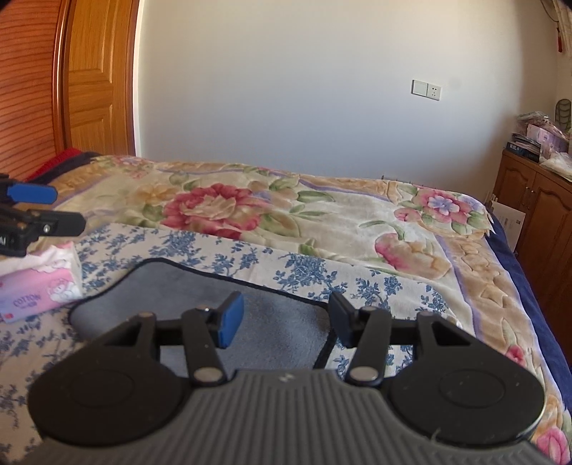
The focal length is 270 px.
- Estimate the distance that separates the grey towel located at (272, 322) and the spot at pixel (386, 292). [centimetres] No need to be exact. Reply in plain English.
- Looks like 18 centimeters.
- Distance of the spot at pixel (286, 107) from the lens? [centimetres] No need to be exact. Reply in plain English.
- It's about 138 centimeters away.
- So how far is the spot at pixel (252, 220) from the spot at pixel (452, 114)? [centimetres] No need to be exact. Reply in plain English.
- They're about 132 centimeters apart.
